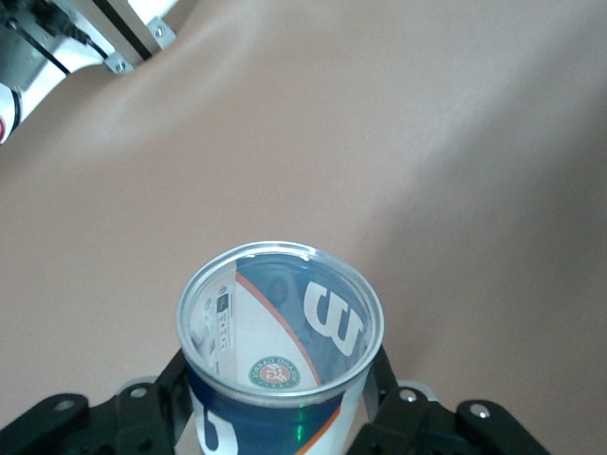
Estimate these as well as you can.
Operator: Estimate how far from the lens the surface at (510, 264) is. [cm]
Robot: It's about 35.5 cm away.
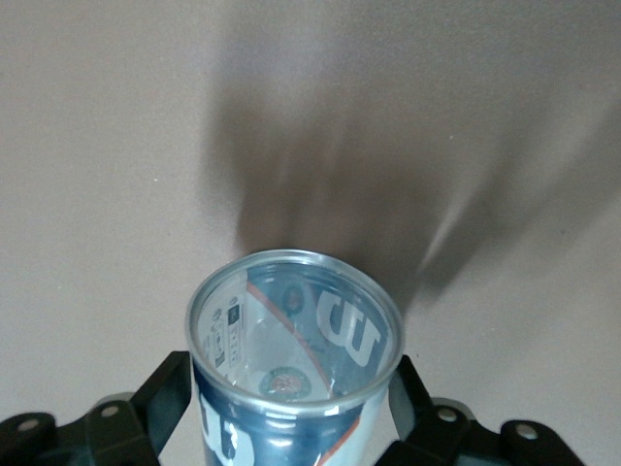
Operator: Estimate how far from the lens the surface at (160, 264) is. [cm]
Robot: It's about 18.2 cm away.
